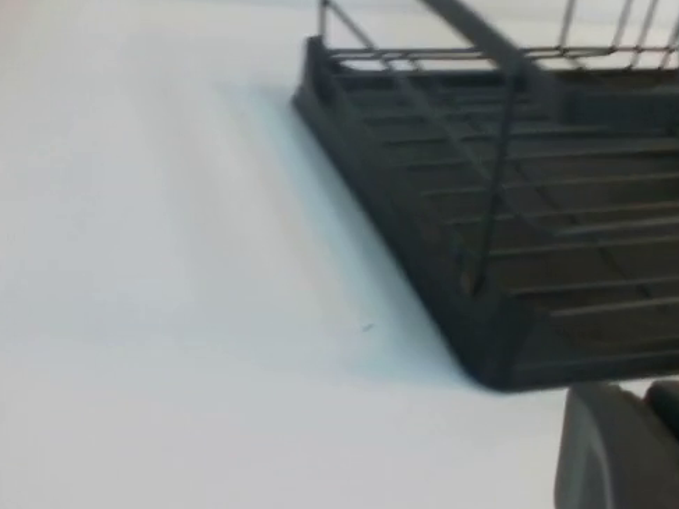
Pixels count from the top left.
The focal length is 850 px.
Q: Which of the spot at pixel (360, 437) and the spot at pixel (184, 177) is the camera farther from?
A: The spot at pixel (184, 177).
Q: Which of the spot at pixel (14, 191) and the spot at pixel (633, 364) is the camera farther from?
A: The spot at pixel (14, 191).
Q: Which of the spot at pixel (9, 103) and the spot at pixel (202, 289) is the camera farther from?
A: The spot at pixel (9, 103).
